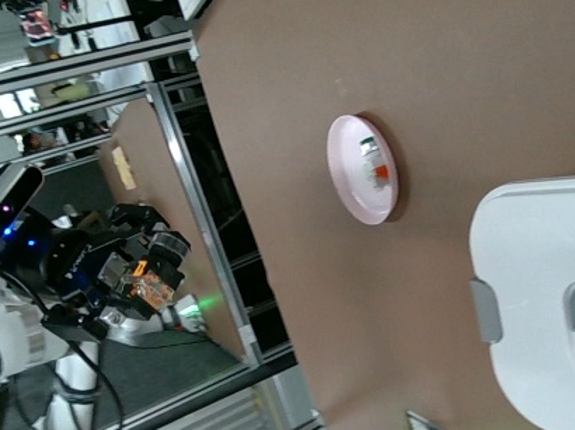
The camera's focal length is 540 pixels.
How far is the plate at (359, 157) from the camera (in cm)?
86.7
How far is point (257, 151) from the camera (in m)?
1.293
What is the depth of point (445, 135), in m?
0.708
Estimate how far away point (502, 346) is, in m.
0.521
